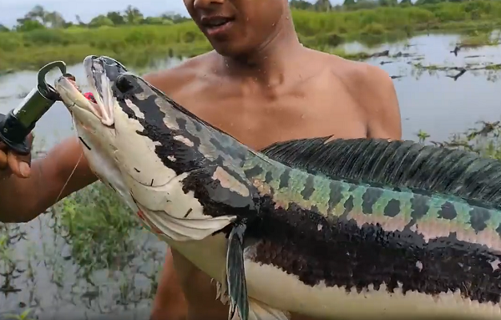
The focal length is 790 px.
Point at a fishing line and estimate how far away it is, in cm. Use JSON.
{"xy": [69, 177], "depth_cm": 81.3}
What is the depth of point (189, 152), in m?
0.68
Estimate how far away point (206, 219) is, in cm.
67.1
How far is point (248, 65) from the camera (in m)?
0.87
